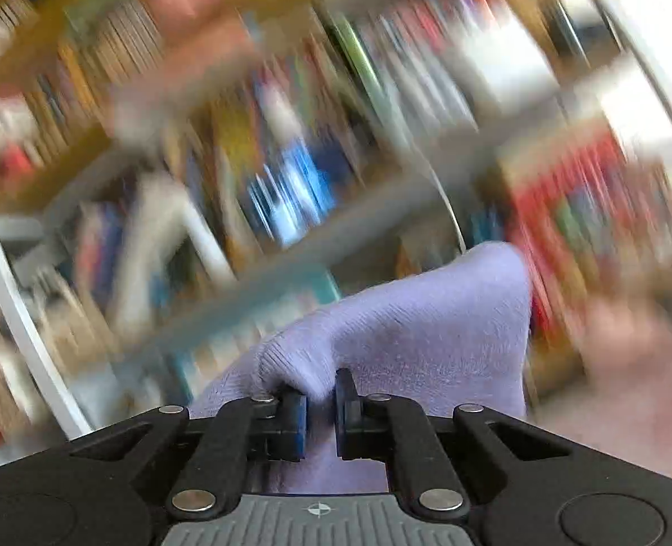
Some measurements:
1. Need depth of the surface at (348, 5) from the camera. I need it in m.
It's about 0.465 meters away.
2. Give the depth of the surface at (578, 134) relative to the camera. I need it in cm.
47.8 centimeters or so.
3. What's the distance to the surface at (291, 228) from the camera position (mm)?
About 481 millimeters from the camera.
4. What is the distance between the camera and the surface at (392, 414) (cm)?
That's 8.8 centimeters.
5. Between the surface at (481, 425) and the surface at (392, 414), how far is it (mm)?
About 20 millimeters.
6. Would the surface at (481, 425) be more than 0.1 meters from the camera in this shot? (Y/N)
N
